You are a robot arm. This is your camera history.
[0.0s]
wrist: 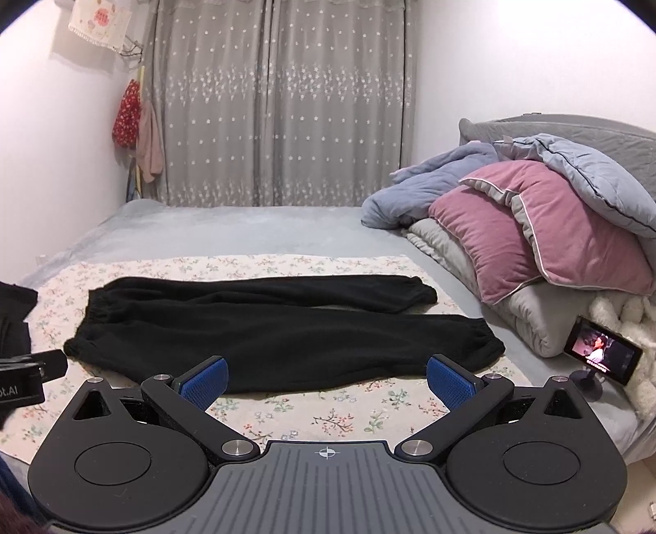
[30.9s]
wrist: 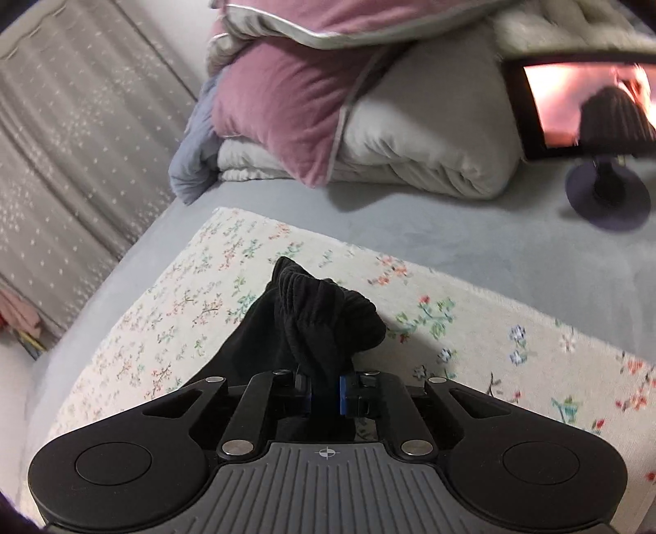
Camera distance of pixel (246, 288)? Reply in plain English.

The depth is 0.34 metres.

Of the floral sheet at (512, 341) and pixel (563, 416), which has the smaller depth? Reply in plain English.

Pixel (563, 416), it seems.

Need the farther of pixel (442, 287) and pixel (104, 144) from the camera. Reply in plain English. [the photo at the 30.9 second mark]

Pixel (104, 144) is the farther one.

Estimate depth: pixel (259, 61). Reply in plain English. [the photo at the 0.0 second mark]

Its depth is about 2.10 metres.

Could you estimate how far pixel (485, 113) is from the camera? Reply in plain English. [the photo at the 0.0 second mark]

Pixel (485, 113) sits about 1.68 metres away.

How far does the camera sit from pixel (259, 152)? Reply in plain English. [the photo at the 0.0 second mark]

Somewhere near 2.33 metres.

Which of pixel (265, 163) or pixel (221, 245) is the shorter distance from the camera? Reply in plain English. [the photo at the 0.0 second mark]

Pixel (221, 245) is closest.

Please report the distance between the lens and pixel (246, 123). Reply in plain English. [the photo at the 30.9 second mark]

It's about 0.34 metres away.

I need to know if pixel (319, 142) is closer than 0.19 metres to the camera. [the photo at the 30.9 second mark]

no

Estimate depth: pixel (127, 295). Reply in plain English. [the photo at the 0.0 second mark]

About 0.65 metres from the camera.

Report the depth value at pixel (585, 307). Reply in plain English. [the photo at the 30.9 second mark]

0.13 metres from the camera.

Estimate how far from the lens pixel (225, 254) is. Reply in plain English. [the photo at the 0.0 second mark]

Pixel (225, 254) sits about 0.97 metres away.

